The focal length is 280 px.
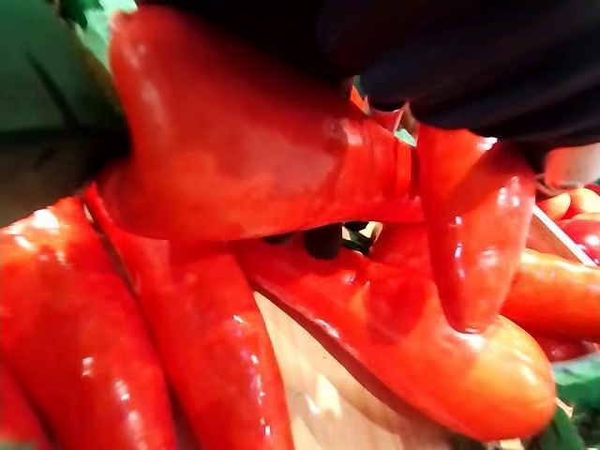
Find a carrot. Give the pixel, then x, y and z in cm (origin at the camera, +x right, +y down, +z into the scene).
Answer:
(244,151), at (-1.4, -1.8, 6.1)

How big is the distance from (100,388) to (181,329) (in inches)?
1.00

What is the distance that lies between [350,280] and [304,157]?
0.073 metres

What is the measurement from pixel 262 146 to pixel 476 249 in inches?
2.76

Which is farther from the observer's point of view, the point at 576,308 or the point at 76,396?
the point at 576,308

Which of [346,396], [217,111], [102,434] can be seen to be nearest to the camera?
[217,111]

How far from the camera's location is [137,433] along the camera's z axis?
80 millimetres

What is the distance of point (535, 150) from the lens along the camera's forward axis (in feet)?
0.274

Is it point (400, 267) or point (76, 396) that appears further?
point (400, 267)

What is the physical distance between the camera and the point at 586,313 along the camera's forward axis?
13.8 centimetres

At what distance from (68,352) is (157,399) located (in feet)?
0.096

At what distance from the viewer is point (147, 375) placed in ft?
0.294

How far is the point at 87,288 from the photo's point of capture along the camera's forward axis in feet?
0.308

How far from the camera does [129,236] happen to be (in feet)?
0.343

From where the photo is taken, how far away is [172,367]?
0.098 meters

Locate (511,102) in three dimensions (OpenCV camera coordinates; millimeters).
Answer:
(40, -26, 56)

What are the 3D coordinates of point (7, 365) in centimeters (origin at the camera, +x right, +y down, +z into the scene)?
(-8.7, 3.8, 8.1)

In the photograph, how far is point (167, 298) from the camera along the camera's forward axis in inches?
3.89
